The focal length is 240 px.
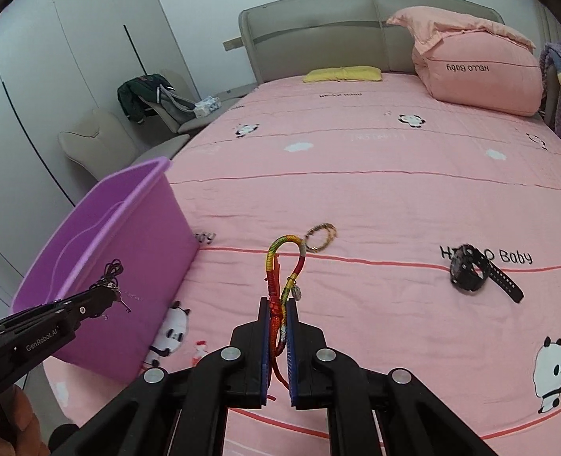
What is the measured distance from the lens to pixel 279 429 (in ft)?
0.648

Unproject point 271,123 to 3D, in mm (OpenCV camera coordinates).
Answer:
(-34, -400, 865)

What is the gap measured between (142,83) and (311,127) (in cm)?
117.3

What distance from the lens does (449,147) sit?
1.694ft

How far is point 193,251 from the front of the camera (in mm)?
434

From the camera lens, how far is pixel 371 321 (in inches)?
10.60

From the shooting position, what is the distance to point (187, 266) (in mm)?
414

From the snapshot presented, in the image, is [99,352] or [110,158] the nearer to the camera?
[99,352]

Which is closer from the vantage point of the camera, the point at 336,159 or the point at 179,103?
the point at 336,159

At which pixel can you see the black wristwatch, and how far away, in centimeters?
(472, 269), 23.9 centimeters

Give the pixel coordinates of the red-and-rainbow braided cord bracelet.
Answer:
(283, 266)

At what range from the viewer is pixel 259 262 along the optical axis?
15.20 inches

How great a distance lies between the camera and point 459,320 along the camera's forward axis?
232 millimetres

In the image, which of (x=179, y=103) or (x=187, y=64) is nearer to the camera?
(x=179, y=103)

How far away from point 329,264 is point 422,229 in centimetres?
17.1

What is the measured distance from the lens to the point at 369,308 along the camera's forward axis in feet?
0.932

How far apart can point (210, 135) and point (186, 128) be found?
0.577 metres

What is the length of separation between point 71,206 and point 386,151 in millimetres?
1506

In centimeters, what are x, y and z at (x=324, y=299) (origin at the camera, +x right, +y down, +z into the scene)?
(5.9, 9.5, 31.2)
